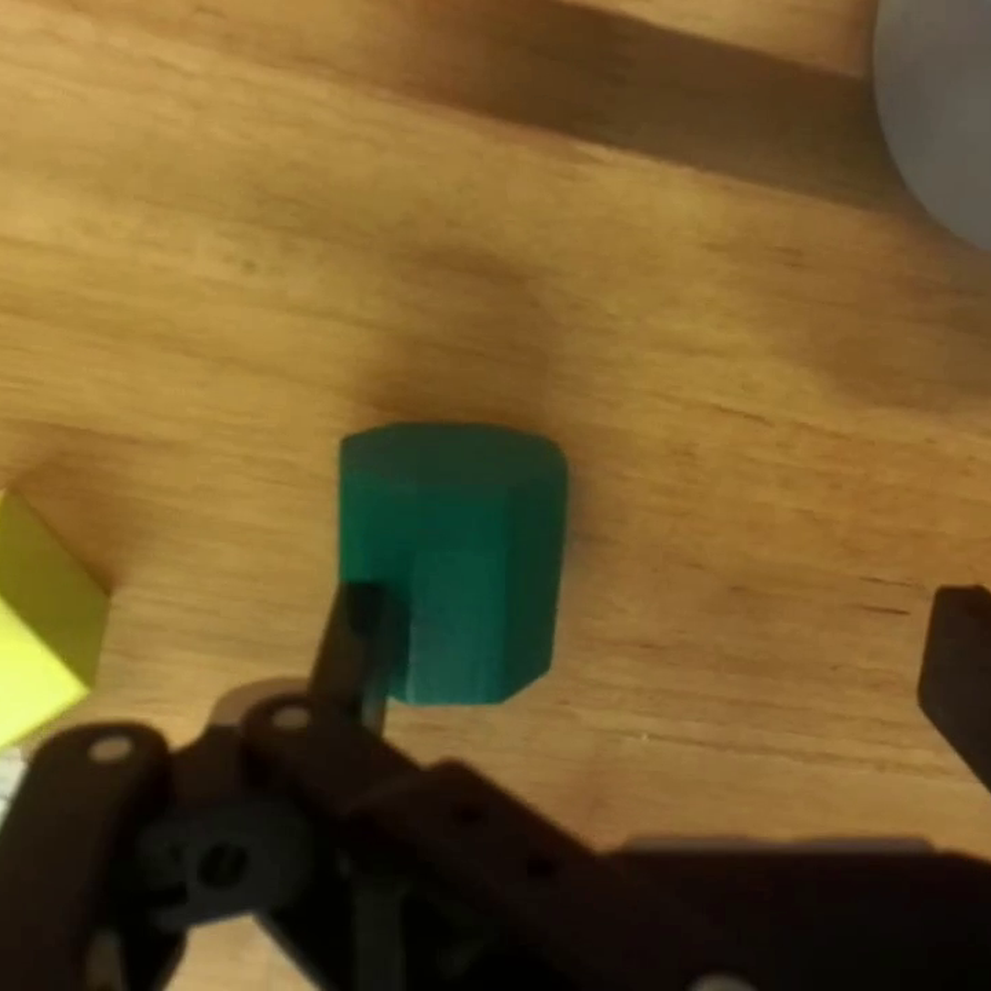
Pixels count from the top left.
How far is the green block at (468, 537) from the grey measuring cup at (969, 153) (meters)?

0.089 m.

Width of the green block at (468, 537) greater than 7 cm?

No.

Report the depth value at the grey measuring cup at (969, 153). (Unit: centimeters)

13.9 cm.

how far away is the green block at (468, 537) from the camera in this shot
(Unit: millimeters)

155 mm.

